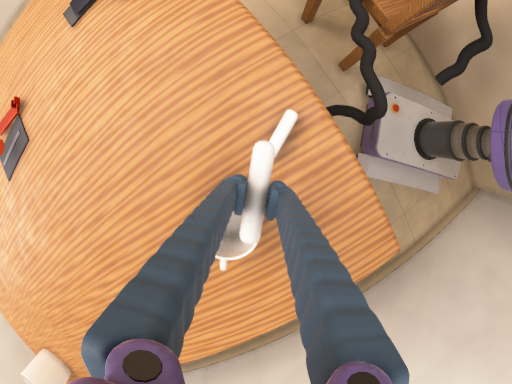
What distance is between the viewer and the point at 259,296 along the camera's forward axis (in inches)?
17.76

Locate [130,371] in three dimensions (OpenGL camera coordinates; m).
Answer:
(-0.027, -0.039, -0.034)

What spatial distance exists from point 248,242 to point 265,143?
0.430 feet

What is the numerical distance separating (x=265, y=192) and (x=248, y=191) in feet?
0.070

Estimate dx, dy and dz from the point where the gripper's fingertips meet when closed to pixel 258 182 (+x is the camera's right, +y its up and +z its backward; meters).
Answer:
(0.002, 0.018, 0.017)

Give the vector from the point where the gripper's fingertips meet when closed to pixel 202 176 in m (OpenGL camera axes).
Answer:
(-0.094, 0.033, -0.095)

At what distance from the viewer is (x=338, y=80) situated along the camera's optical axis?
1.036 metres

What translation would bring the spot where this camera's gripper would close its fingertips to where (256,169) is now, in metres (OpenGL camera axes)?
(0.000, 0.033, 0.019)

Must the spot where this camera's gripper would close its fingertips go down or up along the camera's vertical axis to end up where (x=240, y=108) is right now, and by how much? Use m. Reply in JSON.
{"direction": "up", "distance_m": 0.146}

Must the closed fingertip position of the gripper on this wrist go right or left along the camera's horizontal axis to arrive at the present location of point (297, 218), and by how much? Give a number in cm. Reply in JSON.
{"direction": "right", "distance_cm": 3.2}

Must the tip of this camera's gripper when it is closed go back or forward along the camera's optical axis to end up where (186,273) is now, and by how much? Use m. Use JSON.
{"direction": "back", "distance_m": 0.217}

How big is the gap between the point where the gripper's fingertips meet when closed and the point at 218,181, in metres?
0.120

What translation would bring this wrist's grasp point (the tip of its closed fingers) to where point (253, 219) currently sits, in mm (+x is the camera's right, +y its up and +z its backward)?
(-4, -29, 7)

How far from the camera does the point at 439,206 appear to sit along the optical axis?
1.172m

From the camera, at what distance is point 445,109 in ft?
3.018

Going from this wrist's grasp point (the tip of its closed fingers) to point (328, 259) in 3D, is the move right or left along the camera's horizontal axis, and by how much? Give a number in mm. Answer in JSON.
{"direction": "right", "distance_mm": 39}

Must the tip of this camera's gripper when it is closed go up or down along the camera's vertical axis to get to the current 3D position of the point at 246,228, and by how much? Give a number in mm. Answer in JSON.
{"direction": "down", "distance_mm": 42}

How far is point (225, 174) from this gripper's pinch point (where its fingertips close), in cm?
11.4

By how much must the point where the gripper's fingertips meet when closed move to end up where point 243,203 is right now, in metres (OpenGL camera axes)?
(-0.016, -0.008, 0.029)
